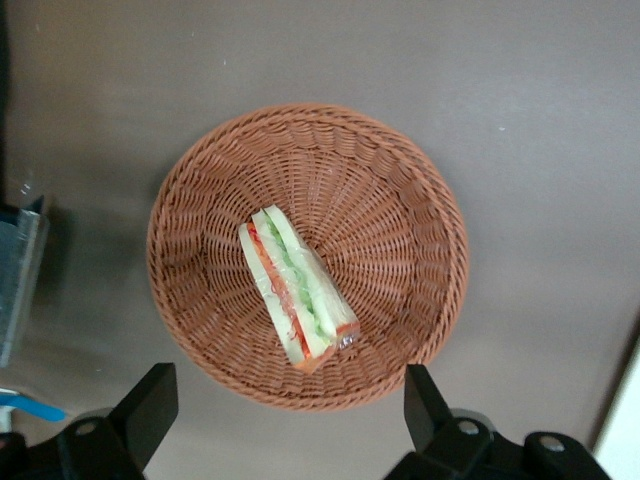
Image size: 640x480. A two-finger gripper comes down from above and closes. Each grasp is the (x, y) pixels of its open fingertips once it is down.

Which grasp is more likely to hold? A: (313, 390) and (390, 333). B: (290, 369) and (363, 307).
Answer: B

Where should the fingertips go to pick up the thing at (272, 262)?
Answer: [[273, 339], [336, 292]]

